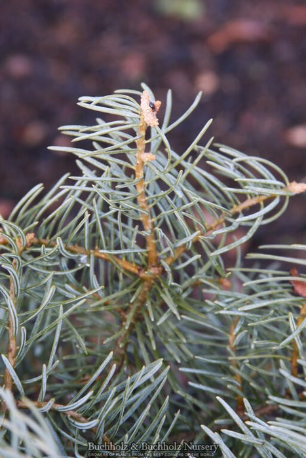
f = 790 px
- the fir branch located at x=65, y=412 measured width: 0.1 inches
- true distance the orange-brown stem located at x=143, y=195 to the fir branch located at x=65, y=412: 2.9 inches
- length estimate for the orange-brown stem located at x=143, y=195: 2.0 inches
